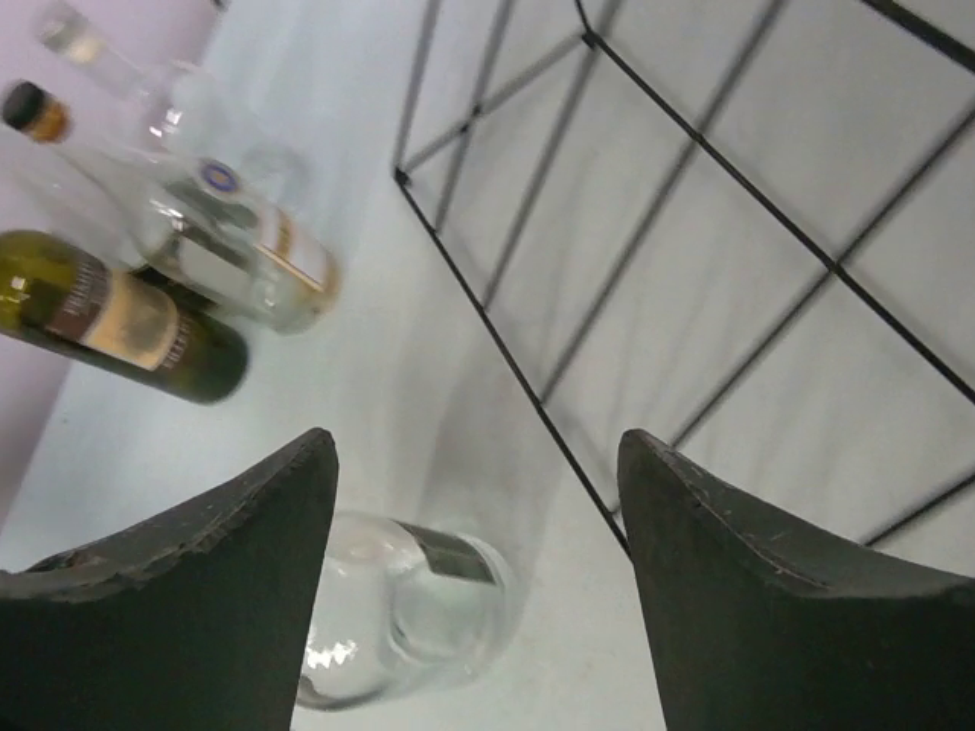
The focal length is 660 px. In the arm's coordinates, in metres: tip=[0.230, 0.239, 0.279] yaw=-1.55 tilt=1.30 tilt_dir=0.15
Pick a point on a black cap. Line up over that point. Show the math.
Black cap: at (22, 107)
Going straight down, the gripper lands at: (689, 554)
Error right in the picture ≈ -0.284 m
Error up in the picture ≈ 0.231 m
Picture right, in the arm's axes = (cos(yaw), sin(yaw)) = (cos(-1.55), sin(-1.55)) = (0.021, -1.000)
Picture up, in the arm's axes = (-sin(yaw), cos(yaw)) = (1.000, 0.021)
Move = error right · picture right + error up · picture up = -0.284 · (0.021, -1.000) + 0.231 · (1.000, 0.021) = (0.225, 0.289) m
Target = tip + move = (0.230, 0.239) + (0.225, 0.289) = (0.455, 0.528) m
Distance to move = √(0.225² + 0.289²) = 0.366 m
Lined up before moving (within 0.02 m)? 0.366 ≥ 0.02, so no
